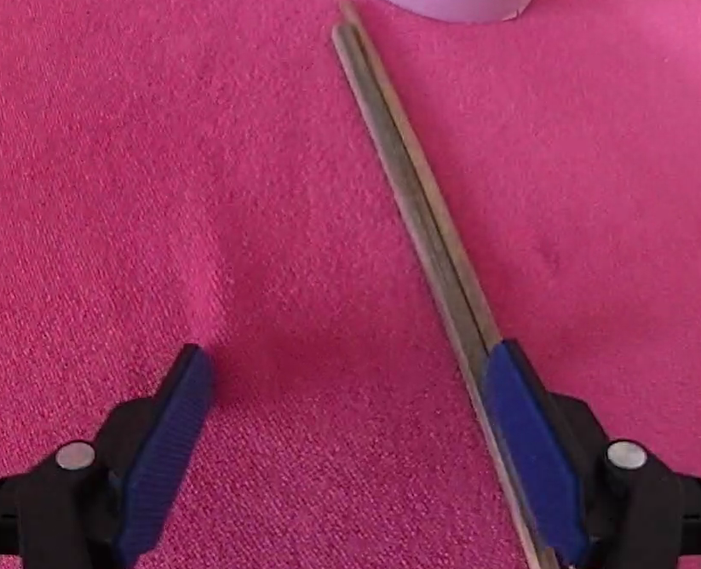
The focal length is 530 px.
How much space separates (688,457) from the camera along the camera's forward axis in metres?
0.125

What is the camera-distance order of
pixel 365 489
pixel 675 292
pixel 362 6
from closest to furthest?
pixel 365 489, pixel 675 292, pixel 362 6

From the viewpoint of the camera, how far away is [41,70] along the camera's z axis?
0.143 metres

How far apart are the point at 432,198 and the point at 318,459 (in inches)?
2.85

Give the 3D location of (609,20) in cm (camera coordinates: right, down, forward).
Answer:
(10.8, -10.5, 17.7)

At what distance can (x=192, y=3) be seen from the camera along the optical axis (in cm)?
15.7

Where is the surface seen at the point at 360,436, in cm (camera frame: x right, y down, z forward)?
(0.2, 3.6, 12.1)

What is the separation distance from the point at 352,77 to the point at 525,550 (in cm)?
14.0

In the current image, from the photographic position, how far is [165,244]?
130 mm

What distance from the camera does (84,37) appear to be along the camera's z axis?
0.148 m

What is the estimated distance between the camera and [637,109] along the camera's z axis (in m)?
0.162

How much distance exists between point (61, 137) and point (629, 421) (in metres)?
0.182

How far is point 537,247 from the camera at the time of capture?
0.461ft

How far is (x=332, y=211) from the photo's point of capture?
137mm

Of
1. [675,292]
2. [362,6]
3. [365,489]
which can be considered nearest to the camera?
[365,489]

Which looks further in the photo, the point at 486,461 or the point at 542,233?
the point at 542,233

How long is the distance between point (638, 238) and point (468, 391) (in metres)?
0.074

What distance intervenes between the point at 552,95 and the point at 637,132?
3.5 centimetres

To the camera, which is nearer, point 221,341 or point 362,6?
point 221,341

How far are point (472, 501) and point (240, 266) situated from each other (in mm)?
82

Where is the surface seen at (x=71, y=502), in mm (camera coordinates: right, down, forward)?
(-42, 34, 67)

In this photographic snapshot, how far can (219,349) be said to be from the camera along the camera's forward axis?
4.84 inches

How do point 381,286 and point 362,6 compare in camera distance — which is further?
point 362,6
